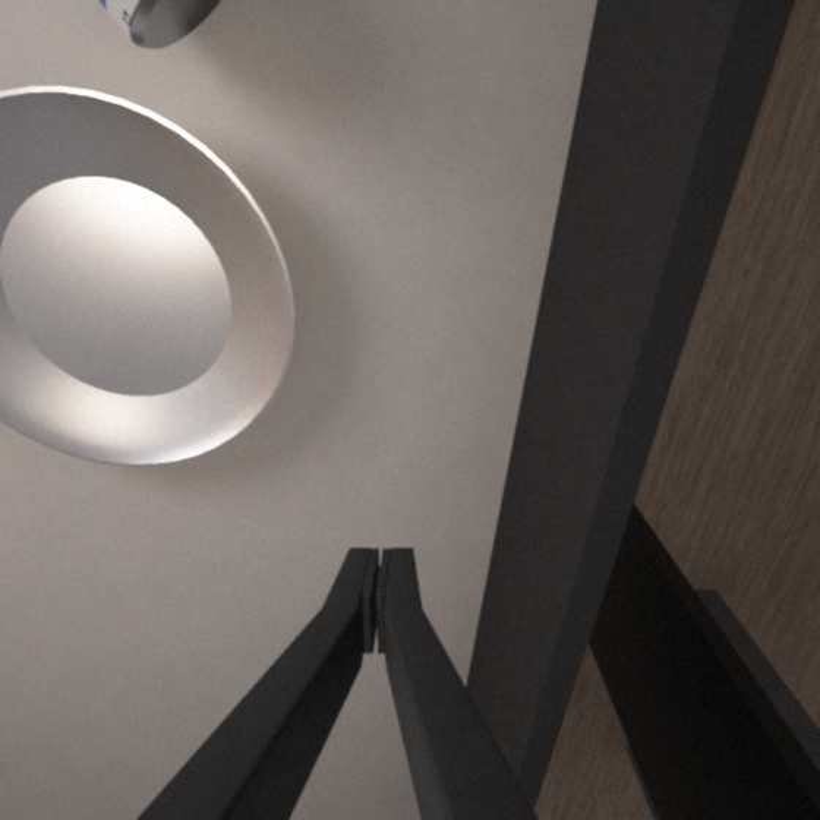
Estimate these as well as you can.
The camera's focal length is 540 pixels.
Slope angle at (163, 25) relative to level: 90°
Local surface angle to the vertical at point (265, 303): 63°
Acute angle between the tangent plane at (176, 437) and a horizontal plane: 28°
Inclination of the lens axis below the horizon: 64°
